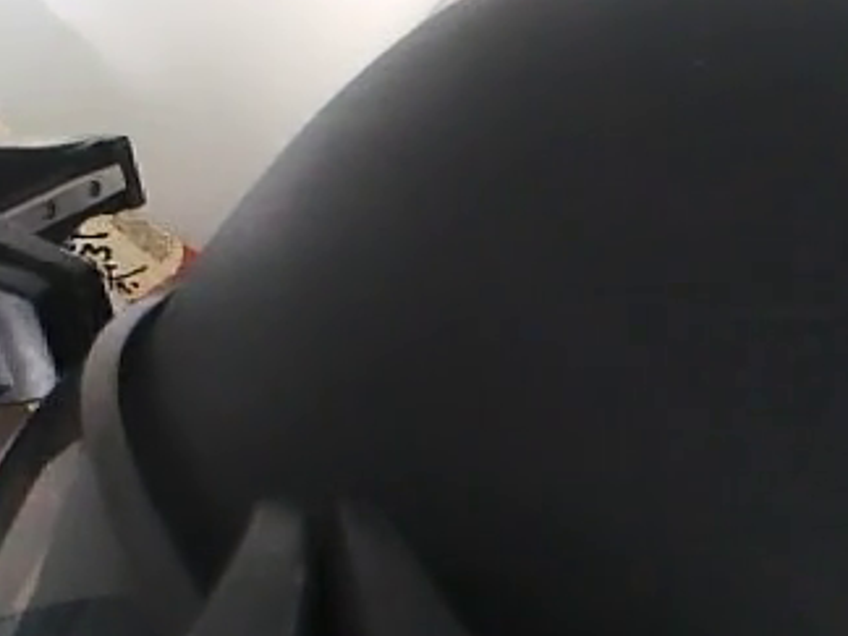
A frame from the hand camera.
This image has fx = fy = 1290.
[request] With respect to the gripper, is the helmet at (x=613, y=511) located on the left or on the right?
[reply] right
